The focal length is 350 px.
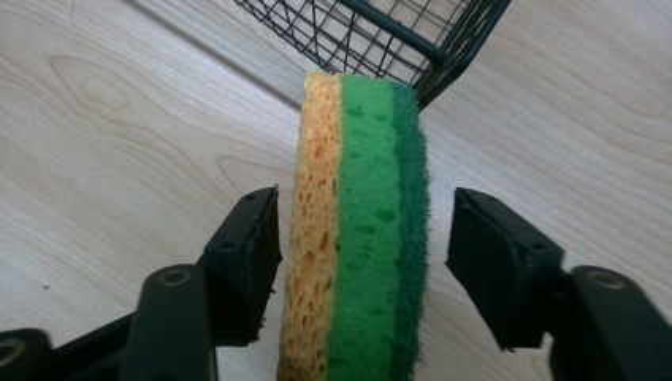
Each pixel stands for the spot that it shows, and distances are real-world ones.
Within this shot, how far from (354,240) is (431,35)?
0.139m

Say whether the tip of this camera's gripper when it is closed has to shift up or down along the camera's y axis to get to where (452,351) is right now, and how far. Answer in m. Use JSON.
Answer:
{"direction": "down", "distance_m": 0.069}

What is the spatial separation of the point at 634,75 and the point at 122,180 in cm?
25.4

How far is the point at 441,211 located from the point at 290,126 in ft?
0.273

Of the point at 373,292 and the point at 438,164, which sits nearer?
the point at 373,292

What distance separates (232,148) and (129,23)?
0.082 meters

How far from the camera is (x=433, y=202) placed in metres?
0.165

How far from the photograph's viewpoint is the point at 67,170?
0.548ft

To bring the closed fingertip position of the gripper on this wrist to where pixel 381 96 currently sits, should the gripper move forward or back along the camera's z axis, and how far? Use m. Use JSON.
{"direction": "back", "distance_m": 0.037}

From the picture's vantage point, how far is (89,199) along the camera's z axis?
6.55 inches

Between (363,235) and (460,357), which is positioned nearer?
(363,235)

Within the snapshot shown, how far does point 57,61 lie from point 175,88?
6.1 centimetres

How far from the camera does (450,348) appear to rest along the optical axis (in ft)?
0.530

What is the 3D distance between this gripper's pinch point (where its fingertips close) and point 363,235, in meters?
0.048

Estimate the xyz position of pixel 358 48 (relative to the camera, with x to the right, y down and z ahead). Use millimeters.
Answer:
(11, -69, 167)

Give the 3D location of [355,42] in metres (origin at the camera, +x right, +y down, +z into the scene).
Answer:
(0.010, -0.072, 0.167)

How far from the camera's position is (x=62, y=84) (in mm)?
169

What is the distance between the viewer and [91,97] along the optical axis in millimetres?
169

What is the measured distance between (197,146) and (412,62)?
11.2 cm

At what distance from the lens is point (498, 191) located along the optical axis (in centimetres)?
16.5

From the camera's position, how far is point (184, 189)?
166 mm

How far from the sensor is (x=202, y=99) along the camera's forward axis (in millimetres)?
168

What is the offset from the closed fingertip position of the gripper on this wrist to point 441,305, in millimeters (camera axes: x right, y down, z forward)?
(41, 48, 50)

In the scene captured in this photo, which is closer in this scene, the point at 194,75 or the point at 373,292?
the point at 373,292

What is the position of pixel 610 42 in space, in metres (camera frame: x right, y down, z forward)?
(0.134, -0.072, 0.167)
